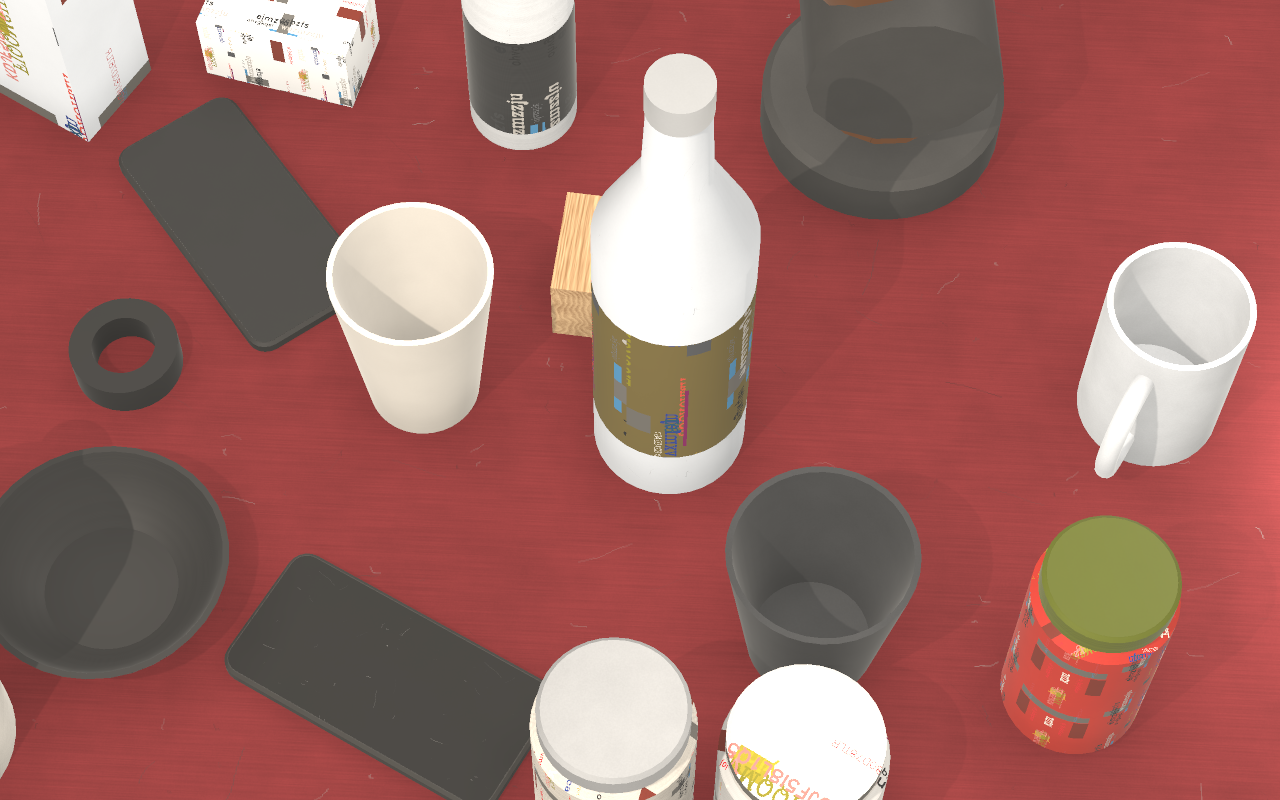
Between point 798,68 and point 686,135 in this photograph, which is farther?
point 798,68

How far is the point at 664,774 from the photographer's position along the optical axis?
1.156m

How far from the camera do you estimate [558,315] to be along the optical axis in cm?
139.3

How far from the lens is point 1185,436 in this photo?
1350 mm

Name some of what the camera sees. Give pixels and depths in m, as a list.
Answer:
- mug (1170,325): 1.383 m
- jar (613,726): 1.154 m

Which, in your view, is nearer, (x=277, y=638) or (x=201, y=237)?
(x=277, y=638)

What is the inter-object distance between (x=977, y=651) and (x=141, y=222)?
0.490 metres

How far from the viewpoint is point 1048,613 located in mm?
1200

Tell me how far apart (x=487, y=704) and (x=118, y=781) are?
177 millimetres

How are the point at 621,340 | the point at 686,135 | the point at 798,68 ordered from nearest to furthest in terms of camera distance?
the point at 686,135 → the point at 621,340 → the point at 798,68

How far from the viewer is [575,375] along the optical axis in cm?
139.7

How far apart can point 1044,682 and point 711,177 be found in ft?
0.919

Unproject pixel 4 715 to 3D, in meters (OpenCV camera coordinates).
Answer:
(-0.297, 0.147, 1.279)

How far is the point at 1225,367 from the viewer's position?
1296 millimetres

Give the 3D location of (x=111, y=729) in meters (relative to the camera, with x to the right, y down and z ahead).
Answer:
(-0.252, 0.157, 1.305)

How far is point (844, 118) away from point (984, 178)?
0.117 meters

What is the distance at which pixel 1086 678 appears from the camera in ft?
3.990

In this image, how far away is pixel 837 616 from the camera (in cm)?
133.0
